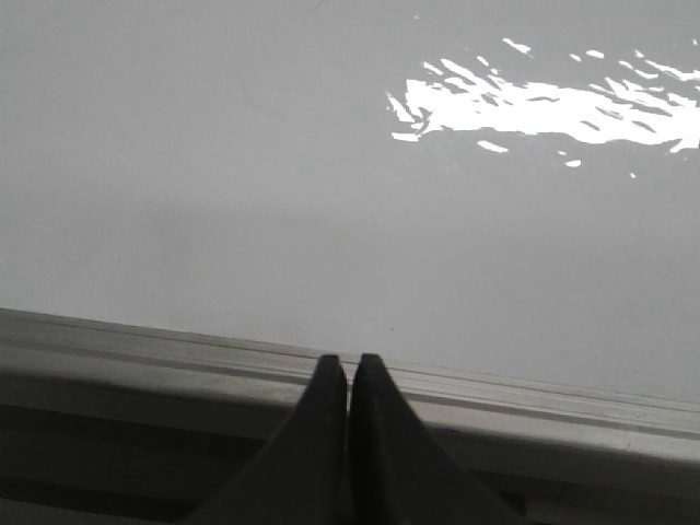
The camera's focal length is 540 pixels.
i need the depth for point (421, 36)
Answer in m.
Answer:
0.199 m
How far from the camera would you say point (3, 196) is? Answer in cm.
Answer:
18.8 cm
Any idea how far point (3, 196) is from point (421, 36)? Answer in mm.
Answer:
158 mm
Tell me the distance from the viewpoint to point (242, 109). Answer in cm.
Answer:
19.5 cm
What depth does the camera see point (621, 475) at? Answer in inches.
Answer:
6.2 in
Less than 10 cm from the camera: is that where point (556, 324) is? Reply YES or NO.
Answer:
NO
